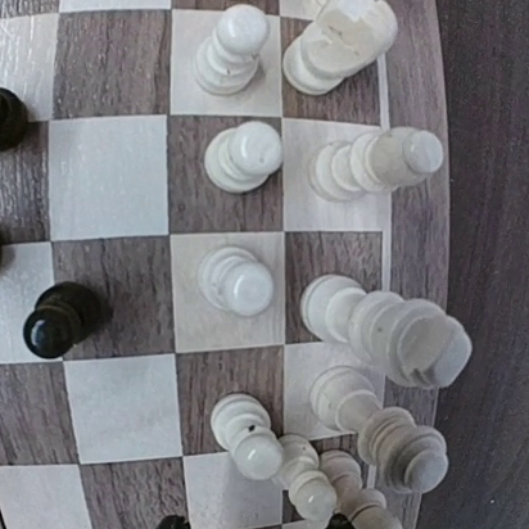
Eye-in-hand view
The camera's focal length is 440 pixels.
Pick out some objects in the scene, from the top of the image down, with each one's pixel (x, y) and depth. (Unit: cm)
- white chess piece: [226, 62], 8.9 cm
- white chess piece: [239, 159], 8.3 cm
- white chess piece: [392, 159], 7.8 cm
- white chess piece: [231, 279], 8.6 cm
- black chess pawn: [67, 313], 8.2 cm
- white chess piece: [415, 343], 7.1 cm
- white chess piece: [239, 423], 10.7 cm
- white chess piece: [407, 456], 8.1 cm
- white chess piece: [310, 491], 10.2 cm

